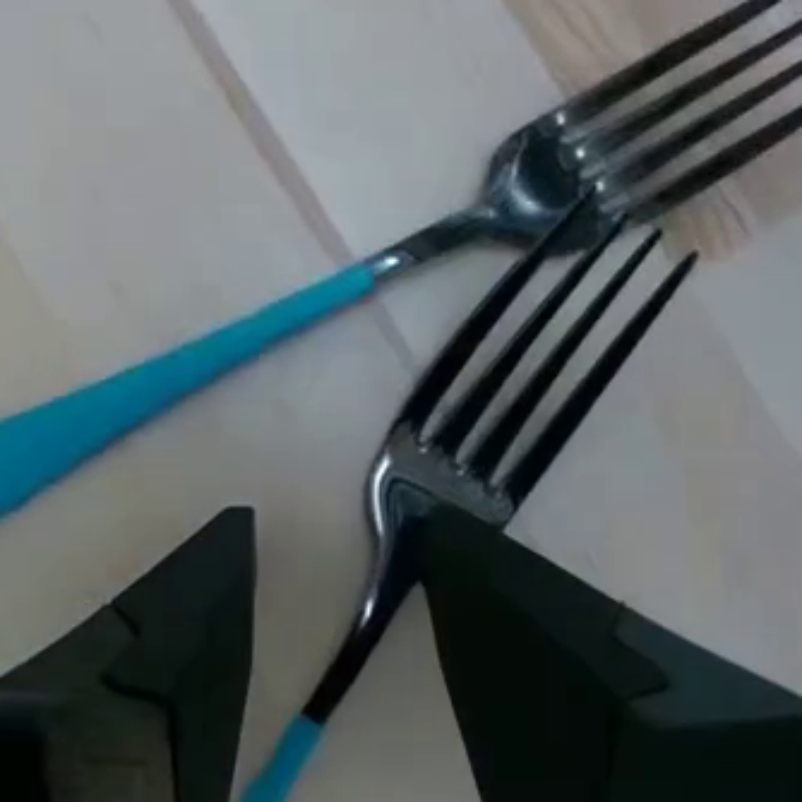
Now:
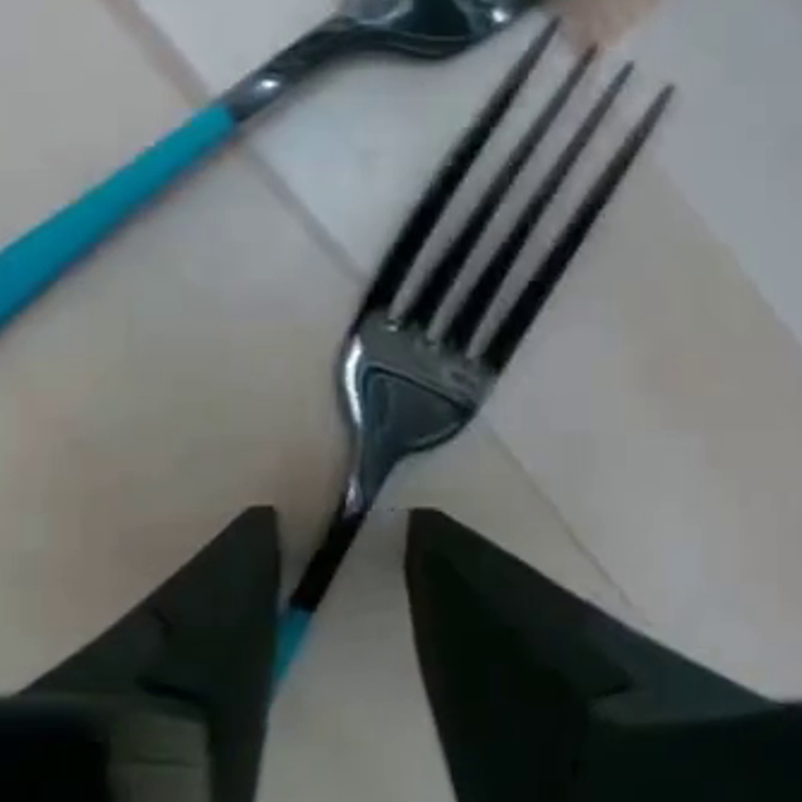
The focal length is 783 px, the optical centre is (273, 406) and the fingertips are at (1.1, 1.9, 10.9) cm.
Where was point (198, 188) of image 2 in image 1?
[326, 339]
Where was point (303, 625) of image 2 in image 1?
[314, 736]
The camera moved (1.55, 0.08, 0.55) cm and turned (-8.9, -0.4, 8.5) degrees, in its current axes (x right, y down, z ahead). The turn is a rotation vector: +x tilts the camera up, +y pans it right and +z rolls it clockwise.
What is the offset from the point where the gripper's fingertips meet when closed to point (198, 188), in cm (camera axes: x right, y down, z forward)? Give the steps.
Same point in image 1: (326, 339)
Lens distortion: small
With the camera's turn undone = (326, 339) rotated by (8.9, 0.4, -8.5) degrees = (313, 206)
Shift in x = 313 - 198 = 115 px
Pixels from centre = 313 - 273 = 40 px
Depth = (focal length * move right - pixels from centre * move ahead) / shift = (783 * 1.55 - 40 * 0.55) / 115 = (1213.65 - 22) / 115 = 1191.65 / 115 = 10.4 cm
Right of the camera = (x - centre x) * depth / focal length = (198 - 273) * 10.4 / 783 = -1.0 cm
Down from the camera = (y - centre y) * depth / focal length = (188 - 406) * 10.4 / 783 = -2.9 cm
From the fingertips = (right, down, depth) - fingertips = (-1.0, -2.9, 10.4) - (1.1, 1.9, 10.9) = (-2.1, -4.8, -0.5) cm
Would closing now pinch that exact spot? no
